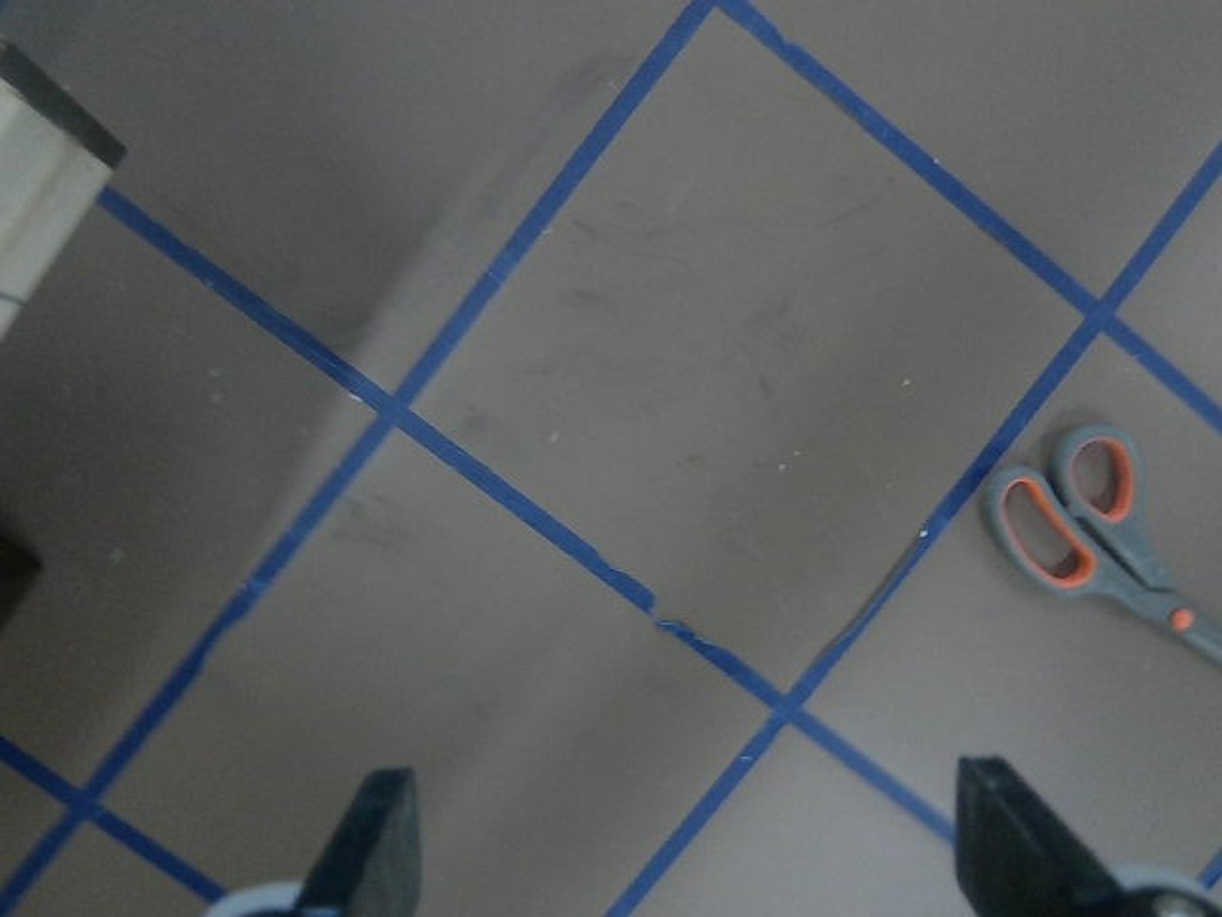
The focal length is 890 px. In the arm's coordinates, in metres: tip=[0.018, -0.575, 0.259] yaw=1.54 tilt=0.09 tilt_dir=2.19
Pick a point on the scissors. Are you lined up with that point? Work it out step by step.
Scissors: pixel (1093, 520)
Spot straight below the gripper: (604, 558)
Offset right in the picture: about 0.233 m
Offset up in the picture: about 0.012 m
Picture right, in the arm's axes = (cos(yaw), sin(yaw)) = (cos(1.54), sin(1.54)) = (0.031, 1.000)
Picture up, in the arm's axes = (-sin(yaw), cos(yaw)) = (-1.000, 0.031)
Move = offset right * picture right + offset up * picture up = 0.233 * (0.031, 1.000) + 0.012 * (-1.000, 0.031) = (-0.005, 0.233) m
Goal = tip + move = (0.018, -0.575) + (-0.005, 0.233) = (0.013, -0.342) m
Distance to move = sqrt((-0.005)^2 + 0.233^2) = 0.233 m
Lined up (within 0.02 m)? 0.233 >= 0.02, so no
